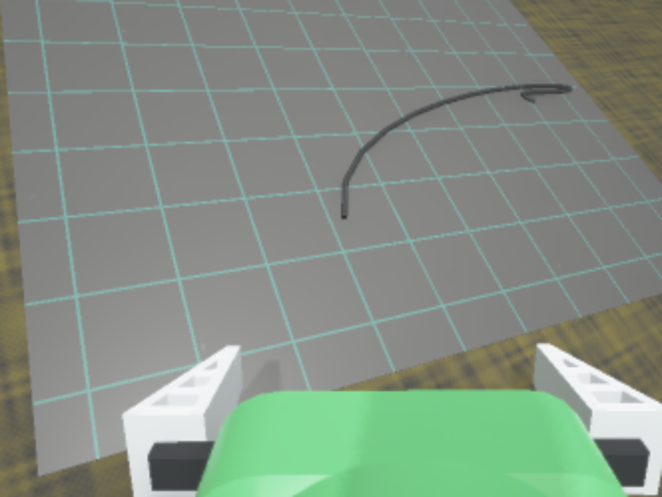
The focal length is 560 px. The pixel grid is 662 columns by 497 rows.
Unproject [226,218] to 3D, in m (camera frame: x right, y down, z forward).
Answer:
(-0.049, -0.015, 0.269)

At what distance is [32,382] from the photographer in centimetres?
20.7

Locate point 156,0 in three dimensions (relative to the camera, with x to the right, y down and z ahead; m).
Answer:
(-0.109, -0.156, 0.349)

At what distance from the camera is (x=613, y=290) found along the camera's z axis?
1.031ft

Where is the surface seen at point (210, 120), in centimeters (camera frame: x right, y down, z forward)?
(-6.5, -7.0, 30.3)

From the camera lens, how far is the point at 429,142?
0.344 metres

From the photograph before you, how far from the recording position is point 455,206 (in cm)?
31.8

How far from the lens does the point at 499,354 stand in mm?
268

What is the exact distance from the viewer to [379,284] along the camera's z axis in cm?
27.2

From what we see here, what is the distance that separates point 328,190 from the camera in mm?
298

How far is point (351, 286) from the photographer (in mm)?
267

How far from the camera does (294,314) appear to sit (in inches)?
9.85
